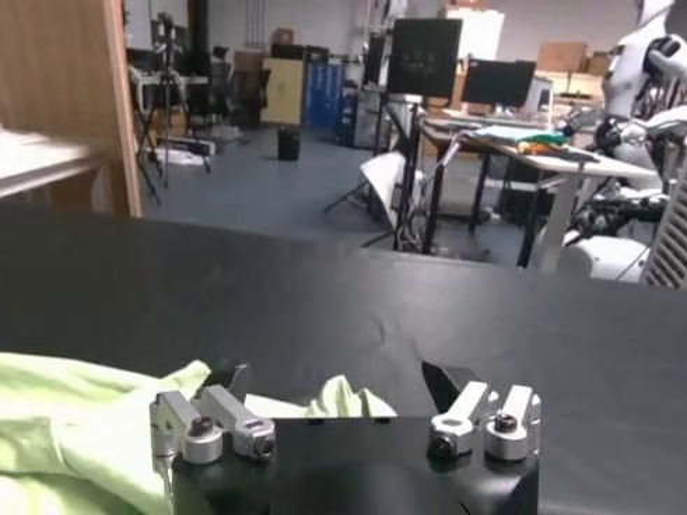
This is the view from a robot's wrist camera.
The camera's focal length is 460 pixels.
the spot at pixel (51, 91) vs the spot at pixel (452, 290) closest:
the spot at pixel (452, 290)
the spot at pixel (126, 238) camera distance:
0.565 metres
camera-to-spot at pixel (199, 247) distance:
0.564 metres
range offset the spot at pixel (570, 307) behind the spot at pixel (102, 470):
0.280 metres
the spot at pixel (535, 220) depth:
2.227 metres
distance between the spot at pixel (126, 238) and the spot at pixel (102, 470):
0.389 metres
